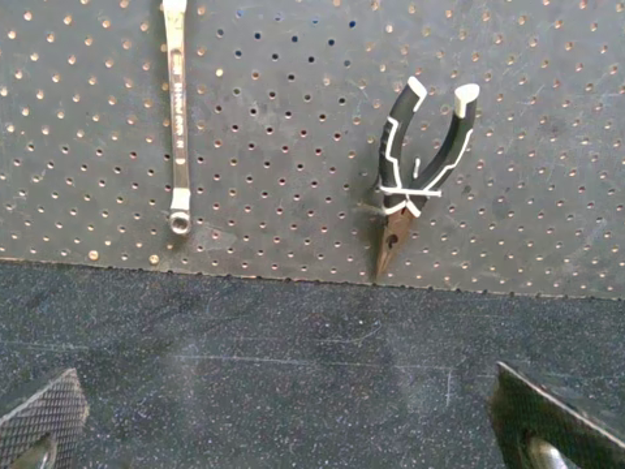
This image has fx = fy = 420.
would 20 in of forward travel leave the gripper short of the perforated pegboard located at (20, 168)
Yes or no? No
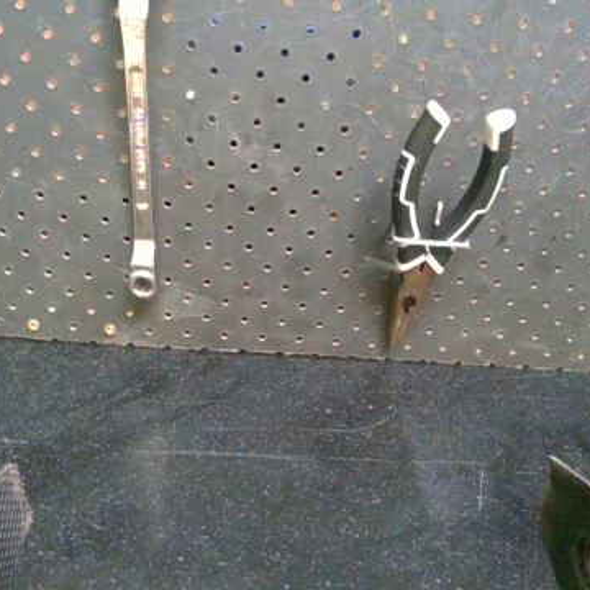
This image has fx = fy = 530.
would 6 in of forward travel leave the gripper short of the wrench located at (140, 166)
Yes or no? Yes
